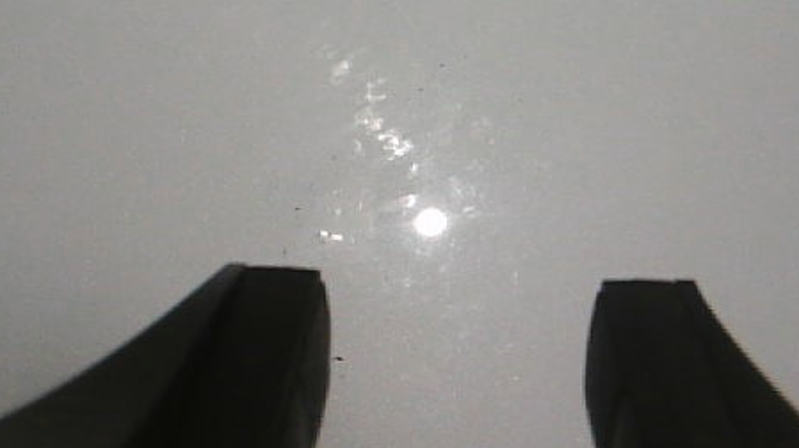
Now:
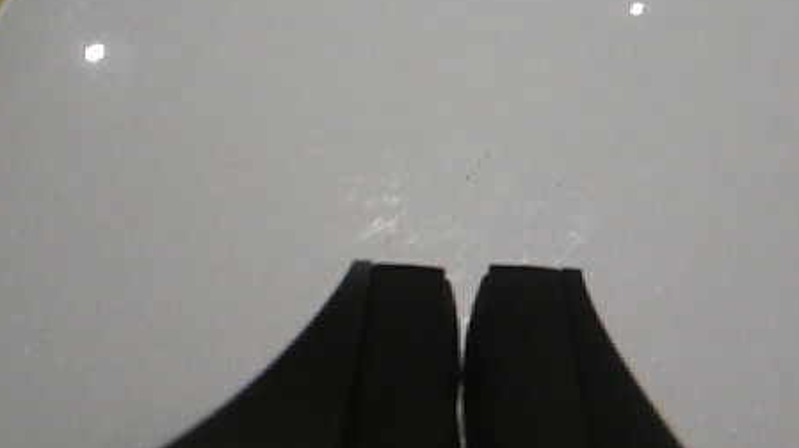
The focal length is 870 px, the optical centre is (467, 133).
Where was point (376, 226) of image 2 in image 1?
[324, 142]
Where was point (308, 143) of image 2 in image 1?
[249, 43]
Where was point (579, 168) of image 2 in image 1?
[543, 81]
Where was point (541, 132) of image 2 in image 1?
[504, 38]
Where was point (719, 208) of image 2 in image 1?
[689, 131]
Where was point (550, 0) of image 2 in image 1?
out of view
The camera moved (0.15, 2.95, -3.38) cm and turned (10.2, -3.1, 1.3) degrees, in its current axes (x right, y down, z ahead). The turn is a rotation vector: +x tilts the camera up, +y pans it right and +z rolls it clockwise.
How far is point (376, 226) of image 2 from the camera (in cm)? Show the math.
Match in image 1: (324, 142)
Lens distortion: small
Without the rotation = (324, 142) rotated by (-10.2, 3.1, -1.3) degrees = (372, 301)
Disparity in y = 301 − 226 = 75 px
Pixels from centre = 301 − 133 = 168 px
Depth = (focal length × move down − pixels from centre × move ahead) ÷ disparity = (870 × 2.95 − 168 × (-3.38)) ÷ 75 = (2566.5 − (-567.84)) ÷ 75 = 3134.34 ÷ 75 = 41.8 cm
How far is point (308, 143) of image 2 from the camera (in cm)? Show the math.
Match in image 1: (249, 43)
Lens distortion: small
Without the rotation = (249, 43) rotated by (-10.2, 3.1, -1.3) degrees = (299, 203)
Disparity in y = 203 − 143 = 60 px
Pixels from centre = 203 − 133 = 70 px
Depth = (focal length × move down − pixels from centre × move ahead) ÷ disparity = (870 × 2.95 − 70 × (-3.38)) ÷ 60 = (2566.5 − (-236.6)) ÷ 60 = 2803.1 ÷ 60 = 46.7 cm
